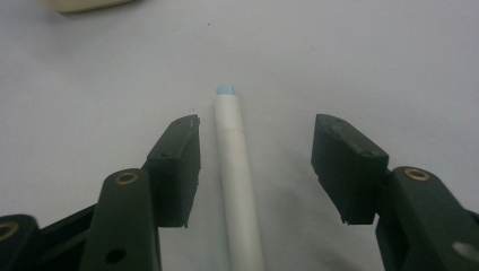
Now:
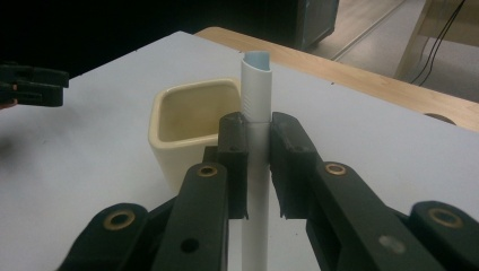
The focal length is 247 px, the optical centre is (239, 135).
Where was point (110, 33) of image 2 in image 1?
out of view
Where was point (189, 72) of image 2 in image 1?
out of view
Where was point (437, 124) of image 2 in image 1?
out of view
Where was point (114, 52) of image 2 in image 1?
out of view
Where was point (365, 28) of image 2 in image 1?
out of view
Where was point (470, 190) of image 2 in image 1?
out of view
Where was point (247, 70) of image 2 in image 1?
moved
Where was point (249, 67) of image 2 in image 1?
moved
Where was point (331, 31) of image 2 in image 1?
out of view
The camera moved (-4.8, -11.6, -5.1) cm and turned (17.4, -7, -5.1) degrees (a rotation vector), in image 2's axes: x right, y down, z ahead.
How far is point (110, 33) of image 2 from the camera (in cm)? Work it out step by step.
Same point in image 1: out of view, so can't triangulate
Depth ≈ 76.3 cm
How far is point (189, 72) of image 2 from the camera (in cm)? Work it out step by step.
Same point in image 1: out of view, so can't triangulate
Depth ≈ 45.5 cm
